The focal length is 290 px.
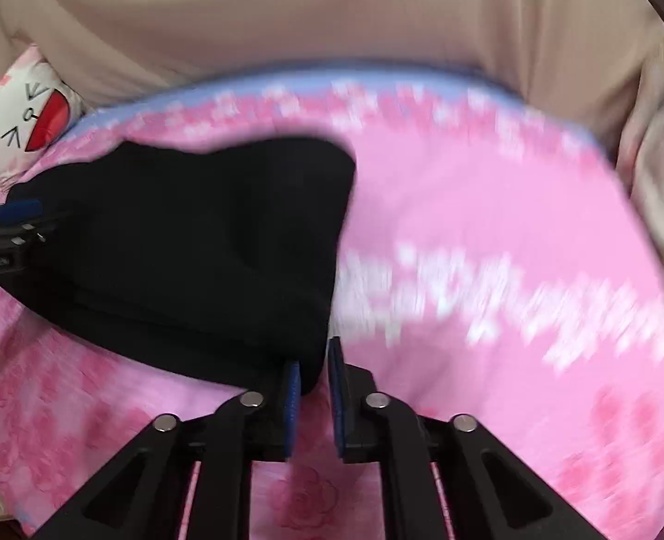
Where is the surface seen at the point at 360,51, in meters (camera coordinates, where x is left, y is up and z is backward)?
(-0.050, 0.336, -0.344)

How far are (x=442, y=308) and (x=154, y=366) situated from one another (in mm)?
168

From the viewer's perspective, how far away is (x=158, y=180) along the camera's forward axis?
215 mm

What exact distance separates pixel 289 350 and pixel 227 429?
70 mm

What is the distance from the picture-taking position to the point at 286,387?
8.8cm

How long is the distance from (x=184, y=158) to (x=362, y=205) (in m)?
0.18

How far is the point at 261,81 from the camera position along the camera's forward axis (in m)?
0.41

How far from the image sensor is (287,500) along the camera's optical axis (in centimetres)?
9.6

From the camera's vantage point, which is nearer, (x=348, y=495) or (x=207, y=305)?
(x=348, y=495)

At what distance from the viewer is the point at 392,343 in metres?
0.14

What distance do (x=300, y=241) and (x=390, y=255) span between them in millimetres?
57

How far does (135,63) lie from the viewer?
0.36m

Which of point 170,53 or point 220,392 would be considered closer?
point 220,392

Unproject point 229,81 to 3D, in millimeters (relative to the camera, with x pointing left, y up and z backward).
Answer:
(187, 357, -428)

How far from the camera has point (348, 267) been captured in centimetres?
17.4

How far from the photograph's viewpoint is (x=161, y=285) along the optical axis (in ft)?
0.51

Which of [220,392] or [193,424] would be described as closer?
[193,424]

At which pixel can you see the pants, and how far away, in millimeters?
(202, 247), 169 millimeters
